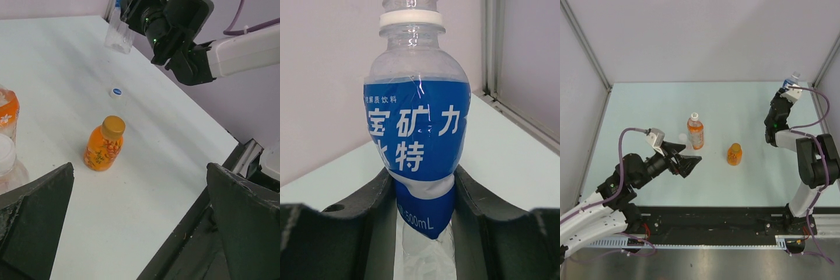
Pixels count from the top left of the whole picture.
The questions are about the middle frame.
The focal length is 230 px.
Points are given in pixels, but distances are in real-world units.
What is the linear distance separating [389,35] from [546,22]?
34.6 cm

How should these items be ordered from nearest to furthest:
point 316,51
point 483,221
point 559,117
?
point 483,221
point 316,51
point 559,117

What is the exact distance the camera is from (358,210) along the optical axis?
0.075 m

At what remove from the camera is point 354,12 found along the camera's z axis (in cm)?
33.4

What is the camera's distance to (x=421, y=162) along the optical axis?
0.336 ft

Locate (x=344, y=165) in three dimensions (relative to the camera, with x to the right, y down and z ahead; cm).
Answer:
(-14.5, 5.0, 44.1)

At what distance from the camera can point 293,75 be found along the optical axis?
0.344m

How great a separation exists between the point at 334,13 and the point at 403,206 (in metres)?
0.316

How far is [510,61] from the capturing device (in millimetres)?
453

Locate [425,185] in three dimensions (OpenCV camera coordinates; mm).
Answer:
(3, 21, 107)

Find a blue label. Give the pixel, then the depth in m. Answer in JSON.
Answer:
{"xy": [415, 122], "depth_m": 0.096}

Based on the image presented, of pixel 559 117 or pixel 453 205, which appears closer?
pixel 453 205

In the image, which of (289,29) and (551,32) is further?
(551,32)

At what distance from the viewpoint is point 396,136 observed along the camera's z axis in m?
0.100

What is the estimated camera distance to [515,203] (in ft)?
1.046

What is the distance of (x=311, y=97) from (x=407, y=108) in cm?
33.3

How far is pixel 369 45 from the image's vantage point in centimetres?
37.1

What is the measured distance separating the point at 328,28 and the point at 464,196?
33.6 centimetres
